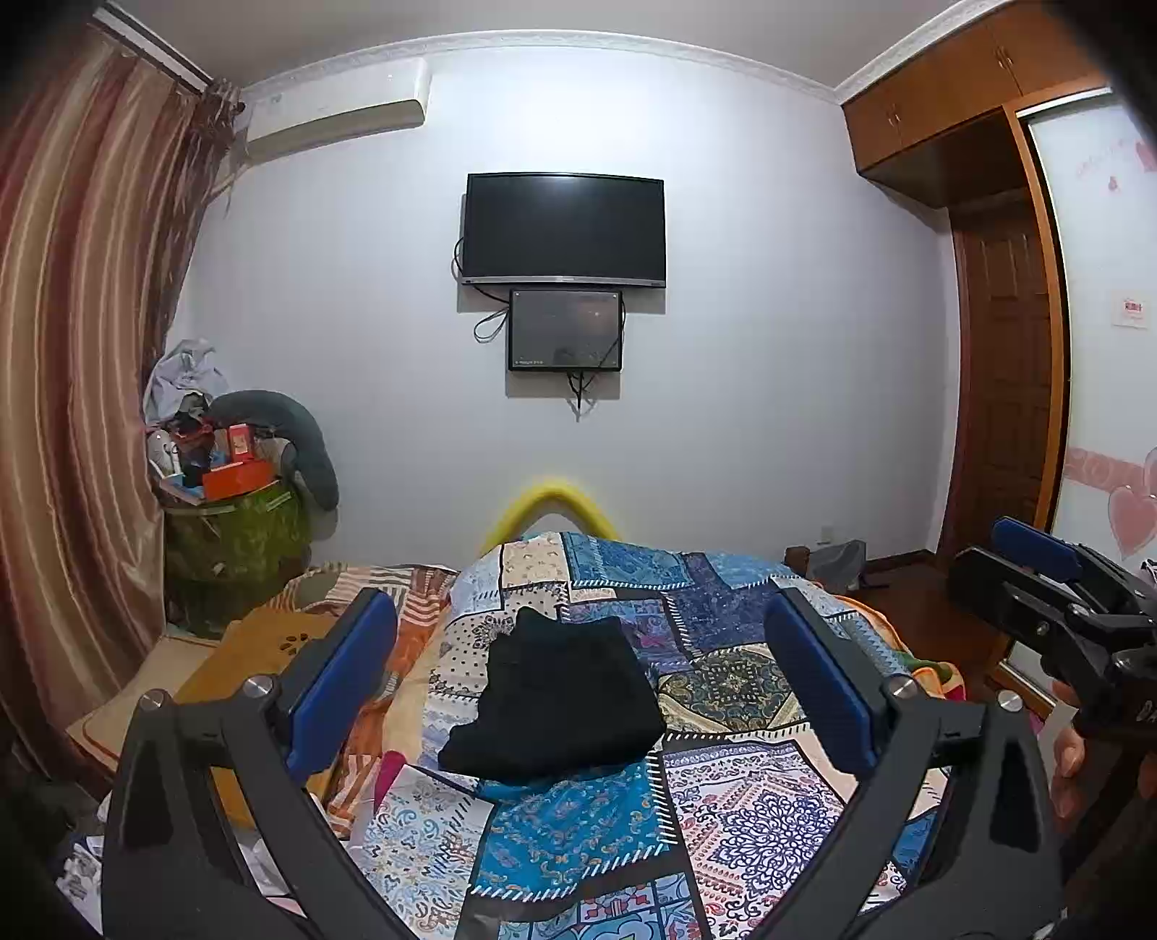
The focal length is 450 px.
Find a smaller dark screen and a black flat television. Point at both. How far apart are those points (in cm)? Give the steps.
Smaller dark screen: at (565, 330), depth ~ 149.3 cm
Black flat television: at (562, 230), depth ~ 141.6 cm
Offset across the image ~ 36.2 cm
Depth offset = 149.3 - 141.6 = 7.7 cm
Distance = sqrt(offset across the image**2 + depth offset**2) = sqrt(36.2**2 + 7.7**2) = 37.0 cm
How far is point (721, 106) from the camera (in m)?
1.401
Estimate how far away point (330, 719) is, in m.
0.076
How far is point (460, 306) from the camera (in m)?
1.504
